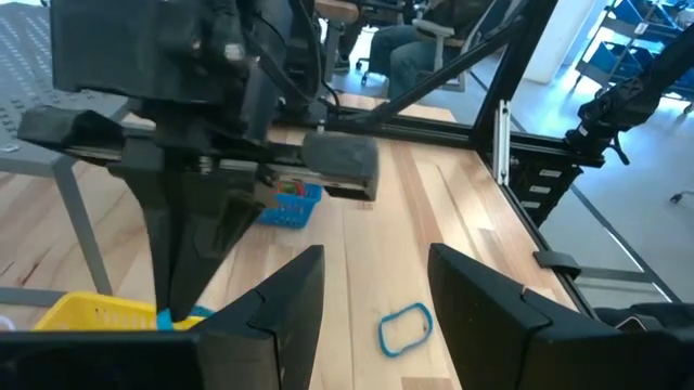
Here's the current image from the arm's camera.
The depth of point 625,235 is 6.9 ft.
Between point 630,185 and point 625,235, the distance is 2.6 ft.
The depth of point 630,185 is 8.7 ft.
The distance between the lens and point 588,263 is 6.0 ft.
